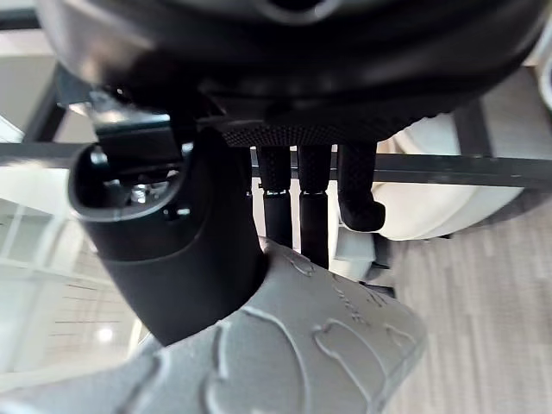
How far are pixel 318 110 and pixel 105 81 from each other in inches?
1.64

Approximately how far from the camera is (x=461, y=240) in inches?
43.98

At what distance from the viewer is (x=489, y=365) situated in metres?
0.917

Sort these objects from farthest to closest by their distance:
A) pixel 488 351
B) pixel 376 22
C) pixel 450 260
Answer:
pixel 450 260, pixel 488 351, pixel 376 22

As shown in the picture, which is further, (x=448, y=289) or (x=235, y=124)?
(x=448, y=289)

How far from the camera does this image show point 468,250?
1065 mm

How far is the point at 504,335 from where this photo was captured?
865 mm

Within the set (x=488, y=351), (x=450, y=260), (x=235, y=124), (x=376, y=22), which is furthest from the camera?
(x=450, y=260)

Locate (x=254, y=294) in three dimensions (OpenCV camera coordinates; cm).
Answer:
(-0.7, 2.3, 7.0)

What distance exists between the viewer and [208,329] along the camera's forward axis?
6.1 cm

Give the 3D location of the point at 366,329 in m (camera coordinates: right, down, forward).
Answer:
(0.027, 0.038, 0.082)

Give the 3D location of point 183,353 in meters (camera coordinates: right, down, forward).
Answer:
(-0.021, 0.031, 0.056)

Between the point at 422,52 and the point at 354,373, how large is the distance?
0.074 meters

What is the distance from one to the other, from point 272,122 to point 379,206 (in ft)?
0.272

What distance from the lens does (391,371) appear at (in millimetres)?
75

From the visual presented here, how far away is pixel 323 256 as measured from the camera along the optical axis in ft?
0.475

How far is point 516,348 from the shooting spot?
0.820 m

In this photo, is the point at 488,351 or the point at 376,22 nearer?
the point at 376,22

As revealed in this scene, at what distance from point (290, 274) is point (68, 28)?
76mm

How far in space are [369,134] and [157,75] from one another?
5.8 cm

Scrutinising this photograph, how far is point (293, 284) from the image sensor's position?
81 mm

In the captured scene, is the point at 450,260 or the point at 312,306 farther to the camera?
the point at 450,260

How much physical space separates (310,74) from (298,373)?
65 millimetres
